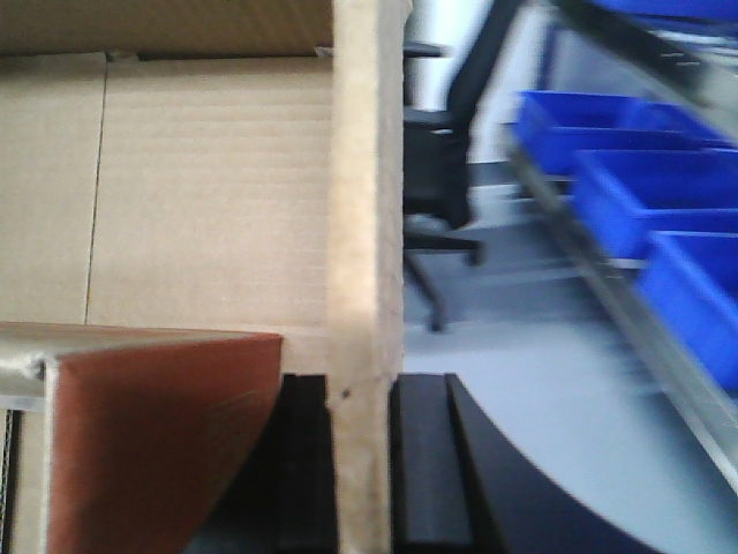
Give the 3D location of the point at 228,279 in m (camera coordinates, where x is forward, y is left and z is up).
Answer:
(0.279, 0.068, -0.011)

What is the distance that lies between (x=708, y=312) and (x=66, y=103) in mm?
1032

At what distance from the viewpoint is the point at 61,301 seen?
0.29 meters

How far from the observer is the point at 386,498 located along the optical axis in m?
0.08

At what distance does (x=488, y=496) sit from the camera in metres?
0.07

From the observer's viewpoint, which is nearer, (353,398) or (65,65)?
(353,398)

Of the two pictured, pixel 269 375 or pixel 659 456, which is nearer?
pixel 269 375

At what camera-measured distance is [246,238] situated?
0.28m

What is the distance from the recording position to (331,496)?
75mm

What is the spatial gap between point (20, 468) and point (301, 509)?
24.9cm

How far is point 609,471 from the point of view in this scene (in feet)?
3.63

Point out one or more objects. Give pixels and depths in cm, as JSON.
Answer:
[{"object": "darker box", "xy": [150, 439], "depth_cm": 13.7}]

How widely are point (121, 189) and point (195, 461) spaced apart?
168mm

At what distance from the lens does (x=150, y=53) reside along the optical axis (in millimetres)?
291

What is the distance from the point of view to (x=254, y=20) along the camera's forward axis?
246mm

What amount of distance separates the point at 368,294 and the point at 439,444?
0.98 inches

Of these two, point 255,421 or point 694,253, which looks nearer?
point 255,421

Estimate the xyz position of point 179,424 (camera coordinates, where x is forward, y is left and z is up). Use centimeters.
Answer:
(15.3, 5.1, -4.5)
